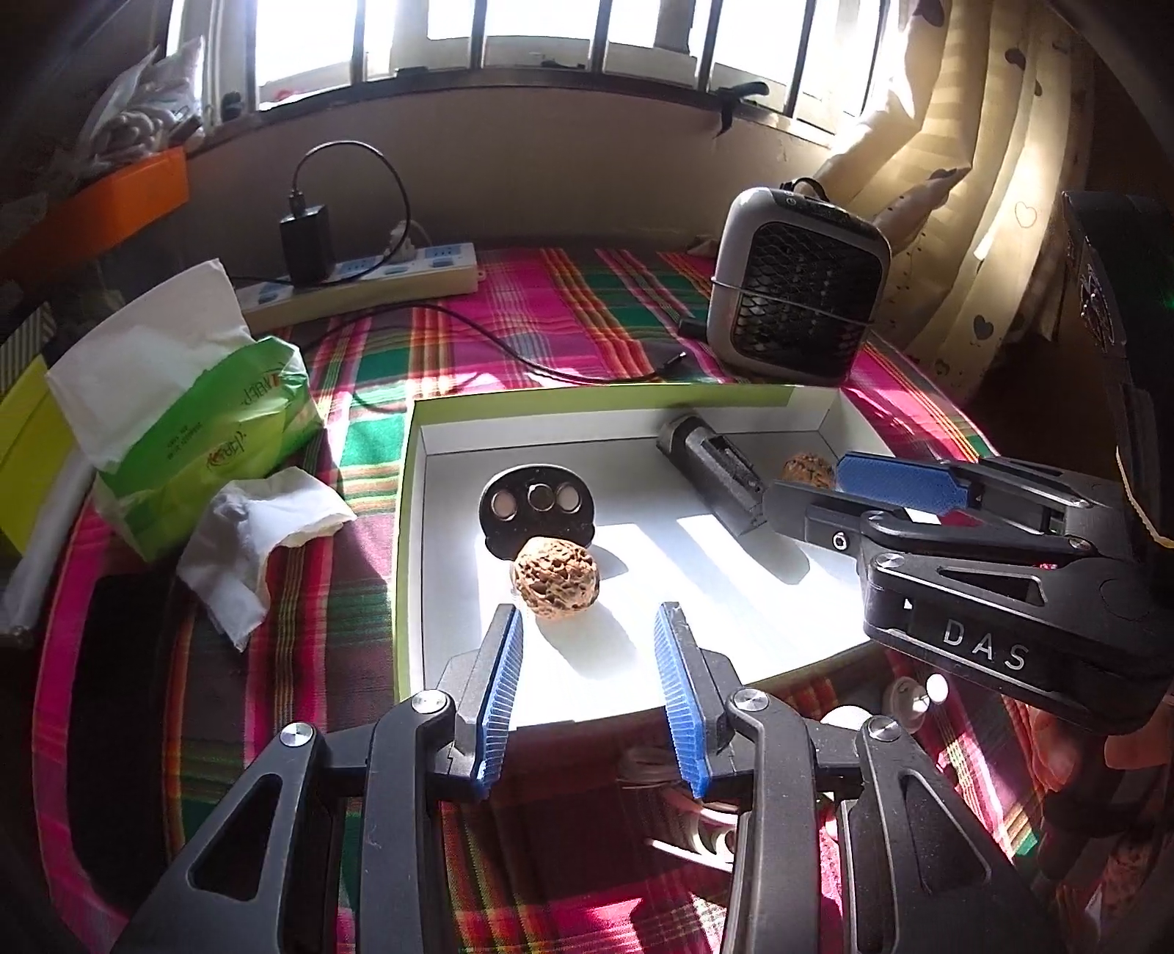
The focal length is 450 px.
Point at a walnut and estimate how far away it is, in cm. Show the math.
Pixel: (556, 580)
Endpoints: (511, 578), (599, 578)
Span in pixels = 599 - 511 = 88 px
Physical span ≈ 3.2 cm
Distance = focal length × physical span / span in pixels = 450 × 3.2 / 88 = 16.4 cm
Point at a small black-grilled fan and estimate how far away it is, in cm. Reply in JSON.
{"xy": [797, 305], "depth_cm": 24.9}
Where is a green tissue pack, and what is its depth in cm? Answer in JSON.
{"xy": [199, 434], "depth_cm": 16.5}
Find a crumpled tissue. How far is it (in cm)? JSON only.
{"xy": [257, 533], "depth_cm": 14.6}
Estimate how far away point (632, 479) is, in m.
0.217
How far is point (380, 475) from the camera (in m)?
0.206
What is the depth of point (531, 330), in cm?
30.6
